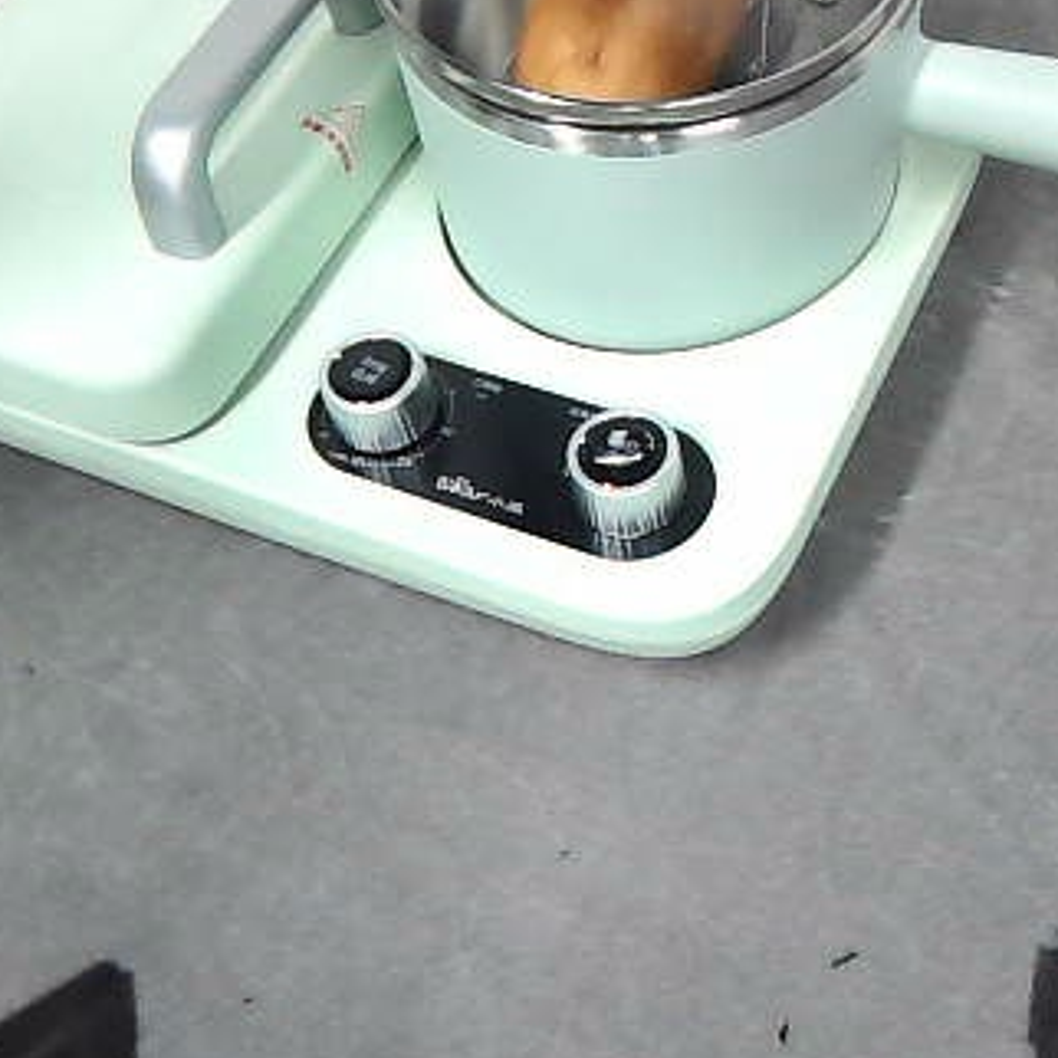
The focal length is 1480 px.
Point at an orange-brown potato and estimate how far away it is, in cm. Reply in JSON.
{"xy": [632, 11], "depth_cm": 42.8}
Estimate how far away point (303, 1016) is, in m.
0.43
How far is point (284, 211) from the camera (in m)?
0.47
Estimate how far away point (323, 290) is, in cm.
49.7
